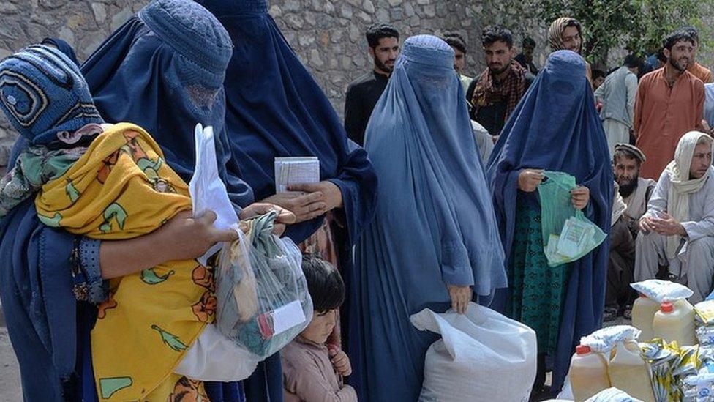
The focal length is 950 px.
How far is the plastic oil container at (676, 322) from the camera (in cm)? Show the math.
Endpoints: (678, 299), (679, 345)
Real span ≈ 16.9 cm
Apparent span = √((679 - 678)² + (345 - 299)²) = 46 px
Distance = focal length × real span / apparent span = 950 × 16.9 / 46 = 349.0 cm
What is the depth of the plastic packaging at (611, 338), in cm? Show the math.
Endpoints: (579, 344), (640, 331)
Real span ≈ 19.3 cm
Apparent span = √((640 - 579)² + (344 - 331)²) = 62 px
Distance = focal length × real span / apparent span = 950 × 19.3 / 62 = 295.7 cm
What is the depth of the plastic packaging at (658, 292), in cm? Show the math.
Endpoints: (630, 285), (693, 294)
Real span ≈ 24.5 cm
Apparent span = √((693 - 630)² + (294 - 285)²) = 64 px
Distance = focal length × real span / apparent span = 950 × 24.5 / 64 = 363.7 cm
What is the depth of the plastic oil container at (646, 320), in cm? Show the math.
Endpoints: (648, 297), (639, 340)
Real span ≈ 16.9 cm
Apparent span = √((648 - 639)² + (340 - 297)²) = 44 px
Distance = focal length × real span / apparent span = 950 × 16.9 / 44 = 364.9 cm
